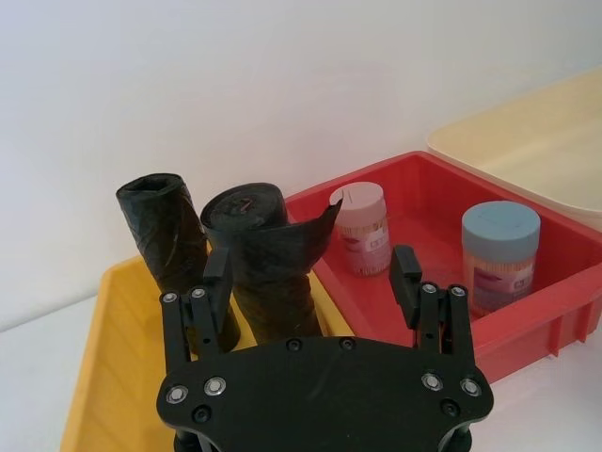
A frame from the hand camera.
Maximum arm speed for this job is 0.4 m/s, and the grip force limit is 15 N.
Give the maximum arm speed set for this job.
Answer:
The maximum arm speed is 0.4 m/s.
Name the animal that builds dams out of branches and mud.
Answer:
The beaver.
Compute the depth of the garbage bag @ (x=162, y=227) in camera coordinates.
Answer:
27.9 cm
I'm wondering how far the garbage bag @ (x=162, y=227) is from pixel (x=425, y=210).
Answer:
33.0 cm
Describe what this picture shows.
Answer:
A black gripper is in front of a yellow bin holding two black rolls and a red bin holding two small containers with pink and blue-grey lids, with a cream tray behind on a white surface.
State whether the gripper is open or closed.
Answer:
It is open.
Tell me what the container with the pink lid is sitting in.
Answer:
The container with the pink lid is sitting in the red bin.
